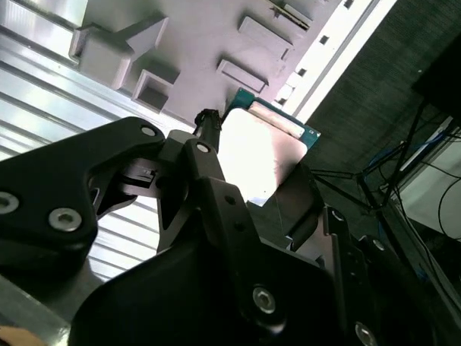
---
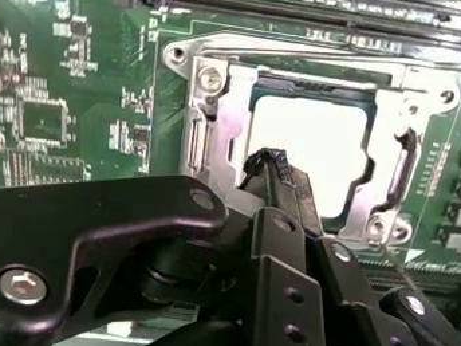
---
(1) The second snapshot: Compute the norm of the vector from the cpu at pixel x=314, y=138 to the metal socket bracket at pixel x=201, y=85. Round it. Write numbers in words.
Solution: Four centimetres
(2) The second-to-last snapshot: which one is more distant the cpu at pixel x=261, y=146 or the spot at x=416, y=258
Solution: The spot at x=416, y=258
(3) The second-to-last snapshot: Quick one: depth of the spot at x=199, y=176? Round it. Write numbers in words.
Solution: Ten centimetres
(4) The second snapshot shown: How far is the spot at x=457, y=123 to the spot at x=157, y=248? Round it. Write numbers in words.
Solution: Thirteen centimetres
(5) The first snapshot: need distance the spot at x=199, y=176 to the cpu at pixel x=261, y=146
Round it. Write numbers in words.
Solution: Six centimetres
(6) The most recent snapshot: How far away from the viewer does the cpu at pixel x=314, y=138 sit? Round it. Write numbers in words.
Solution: Nineteen centimetres
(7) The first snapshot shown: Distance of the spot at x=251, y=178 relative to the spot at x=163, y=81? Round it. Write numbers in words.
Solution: Nineteen centimetres
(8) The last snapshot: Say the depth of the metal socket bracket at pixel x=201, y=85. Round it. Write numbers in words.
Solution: Eighteen centimetres
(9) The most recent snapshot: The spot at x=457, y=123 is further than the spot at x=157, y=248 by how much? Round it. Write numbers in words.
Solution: Eight centimetres
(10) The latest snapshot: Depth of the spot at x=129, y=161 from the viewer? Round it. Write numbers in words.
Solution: Twenty centimetres
